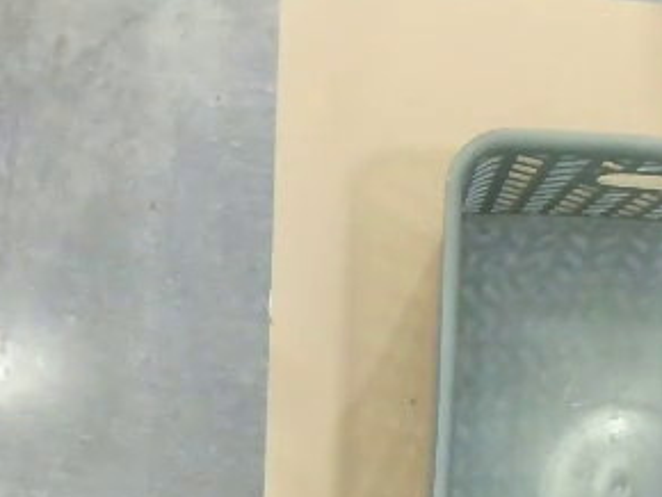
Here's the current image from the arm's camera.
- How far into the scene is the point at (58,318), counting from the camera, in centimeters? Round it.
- 131 cm
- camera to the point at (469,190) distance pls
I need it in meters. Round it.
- 0.34 m
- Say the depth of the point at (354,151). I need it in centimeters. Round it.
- 43 cm
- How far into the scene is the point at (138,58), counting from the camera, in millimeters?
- 1361 mm
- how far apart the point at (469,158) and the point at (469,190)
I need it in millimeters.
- 44 mm
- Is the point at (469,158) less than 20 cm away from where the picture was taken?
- no
